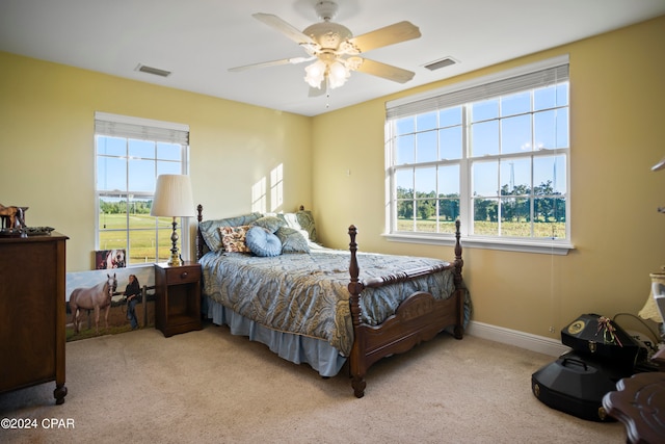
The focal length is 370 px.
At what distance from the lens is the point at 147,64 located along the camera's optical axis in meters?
3.26

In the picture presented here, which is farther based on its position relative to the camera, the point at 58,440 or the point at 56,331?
the point at 56,331

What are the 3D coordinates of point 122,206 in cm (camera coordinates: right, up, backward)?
(-210, 16, -367)

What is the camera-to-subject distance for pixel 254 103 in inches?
175

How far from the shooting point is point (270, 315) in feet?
9.20

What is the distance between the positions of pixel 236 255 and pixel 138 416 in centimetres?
181

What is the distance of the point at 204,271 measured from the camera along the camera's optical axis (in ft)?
12.2

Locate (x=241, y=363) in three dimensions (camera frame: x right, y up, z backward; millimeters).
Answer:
(-705, -1096, -2846)

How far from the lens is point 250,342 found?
3.28 meters

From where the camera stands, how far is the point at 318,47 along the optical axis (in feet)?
7.15

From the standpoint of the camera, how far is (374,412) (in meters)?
2.15

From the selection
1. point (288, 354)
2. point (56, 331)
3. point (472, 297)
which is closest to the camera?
point (56, 331)

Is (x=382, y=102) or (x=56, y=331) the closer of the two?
(x=56, y=331)

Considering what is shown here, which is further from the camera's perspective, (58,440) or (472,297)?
(472,297)

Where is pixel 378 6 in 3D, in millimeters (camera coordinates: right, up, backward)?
(294, 1366, -2330)

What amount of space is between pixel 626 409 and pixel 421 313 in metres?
2.01

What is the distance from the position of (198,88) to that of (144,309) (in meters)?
2.35

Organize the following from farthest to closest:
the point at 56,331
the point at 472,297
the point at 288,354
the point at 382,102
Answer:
the point at 382,102 > the point at 472,297 > the point at 288,354 > the point at 56,331

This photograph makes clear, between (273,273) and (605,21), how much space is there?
118 inches

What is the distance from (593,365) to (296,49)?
3031 mm

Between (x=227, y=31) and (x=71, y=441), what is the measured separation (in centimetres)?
267

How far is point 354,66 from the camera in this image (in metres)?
2.33

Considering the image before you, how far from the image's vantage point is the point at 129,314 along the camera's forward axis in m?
3.61
